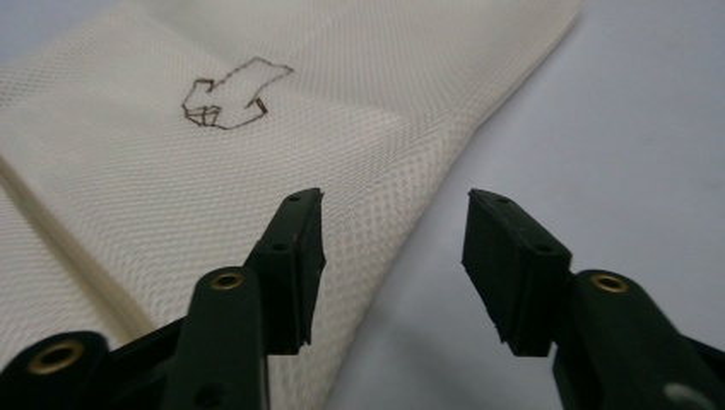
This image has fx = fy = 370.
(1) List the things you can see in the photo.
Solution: White mesh fabric, brown outline design, black gripper fingers, pale surface
(2) Give the depth of the drawing located at [226, 101] relative to the camera. (Unit: inches)
Solution: 8.7 in or so.
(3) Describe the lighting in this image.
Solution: Soft, even and somewhat dim
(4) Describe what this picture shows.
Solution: A black two-fingered gripper is held over a white mesh fabric item with a small brown outline design on it, lying on a pale, plain surface.
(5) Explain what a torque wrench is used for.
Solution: It is used to tighten a bolt or nut to a specific torque.
